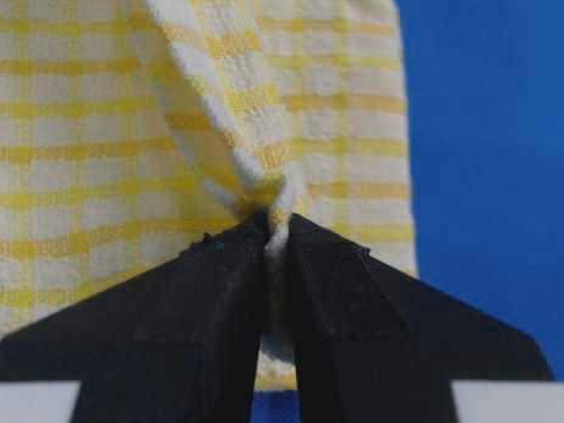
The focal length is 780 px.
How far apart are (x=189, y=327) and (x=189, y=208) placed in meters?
0.103

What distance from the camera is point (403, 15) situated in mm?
255

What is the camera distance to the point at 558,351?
9.01 inches

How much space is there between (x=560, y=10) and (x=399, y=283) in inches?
7.60

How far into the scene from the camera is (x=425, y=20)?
25.7 cm

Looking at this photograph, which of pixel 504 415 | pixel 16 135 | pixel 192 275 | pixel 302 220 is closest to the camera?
pixel 504 415

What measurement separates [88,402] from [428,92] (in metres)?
0.190

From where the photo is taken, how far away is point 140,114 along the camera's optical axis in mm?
208

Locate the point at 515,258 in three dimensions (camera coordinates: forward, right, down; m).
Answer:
(0.236, 0.070, 0.014)

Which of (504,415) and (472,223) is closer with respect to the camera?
(504,415)

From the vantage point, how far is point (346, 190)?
0.221 metres

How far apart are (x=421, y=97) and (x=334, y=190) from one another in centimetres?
4.9

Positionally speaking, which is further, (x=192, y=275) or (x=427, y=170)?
(x=427, y=170)

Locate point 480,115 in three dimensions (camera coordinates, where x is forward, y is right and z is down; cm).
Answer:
(24.9, 6.3, -3.1)

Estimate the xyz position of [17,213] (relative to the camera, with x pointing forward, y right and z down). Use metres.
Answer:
(0.199, -0.068, 0.000)

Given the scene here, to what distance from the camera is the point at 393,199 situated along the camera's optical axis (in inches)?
8.69

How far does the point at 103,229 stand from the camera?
7.84 inches

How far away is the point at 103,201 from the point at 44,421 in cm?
13.2

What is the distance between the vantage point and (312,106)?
0.229 metres

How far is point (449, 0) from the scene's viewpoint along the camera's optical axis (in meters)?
0.262

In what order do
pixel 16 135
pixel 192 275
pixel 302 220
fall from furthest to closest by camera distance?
pixel 16 135 > pixel 302 220 > pixel 192 275

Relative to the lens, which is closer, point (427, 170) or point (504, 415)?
point (504, 415)
